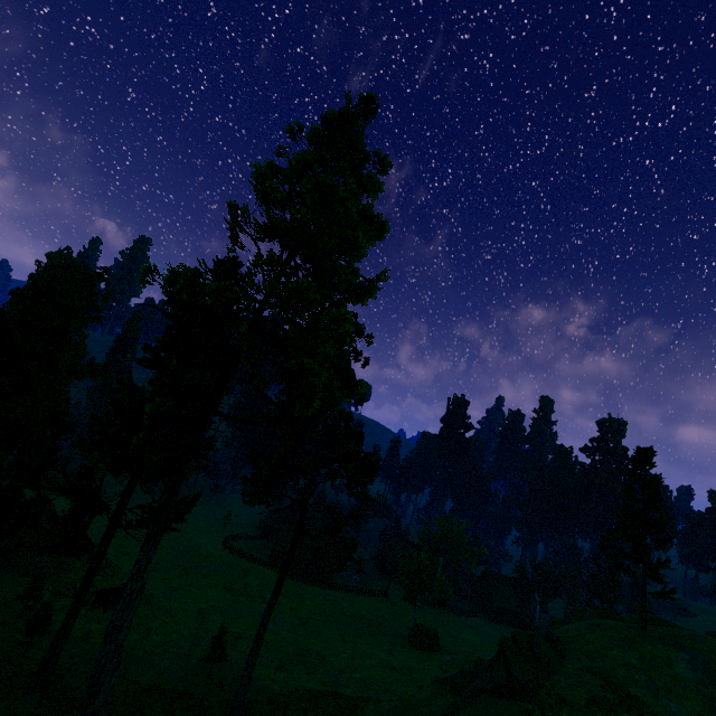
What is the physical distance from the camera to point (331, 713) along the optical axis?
26469mm

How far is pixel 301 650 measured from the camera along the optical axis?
123 ft

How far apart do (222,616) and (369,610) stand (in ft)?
78.7

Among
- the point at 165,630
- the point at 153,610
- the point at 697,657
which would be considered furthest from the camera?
the point at 153,610

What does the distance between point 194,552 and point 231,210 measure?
55.8 meters

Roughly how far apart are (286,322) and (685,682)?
131 ft

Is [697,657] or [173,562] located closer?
[697,657]

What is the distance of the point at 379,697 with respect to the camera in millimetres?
29797

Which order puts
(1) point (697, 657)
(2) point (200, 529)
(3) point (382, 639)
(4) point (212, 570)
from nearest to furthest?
(1) point (697, 657) → (3) point (382, 639) → (4) point (212, 570) → (2) point (200, 529)

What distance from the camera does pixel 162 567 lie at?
49.2 m

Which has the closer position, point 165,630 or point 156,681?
point 156,681

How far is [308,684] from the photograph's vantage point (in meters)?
30.7

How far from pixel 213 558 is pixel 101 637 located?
23.8 meters

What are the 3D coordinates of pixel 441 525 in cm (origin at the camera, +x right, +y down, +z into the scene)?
(1528, 3066, 6562)

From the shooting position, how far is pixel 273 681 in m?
30.3

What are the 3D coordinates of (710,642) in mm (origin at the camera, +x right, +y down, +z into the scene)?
(30857, 24891, 31297)

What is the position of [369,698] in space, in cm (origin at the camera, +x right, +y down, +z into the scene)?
(96, 2776, 2917)

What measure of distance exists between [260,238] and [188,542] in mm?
59648

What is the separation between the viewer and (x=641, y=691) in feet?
84.7

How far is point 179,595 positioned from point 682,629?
55024 millimetres

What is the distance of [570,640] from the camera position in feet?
102

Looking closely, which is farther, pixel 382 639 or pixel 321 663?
pixel 382 639

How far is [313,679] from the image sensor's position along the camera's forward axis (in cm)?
3200
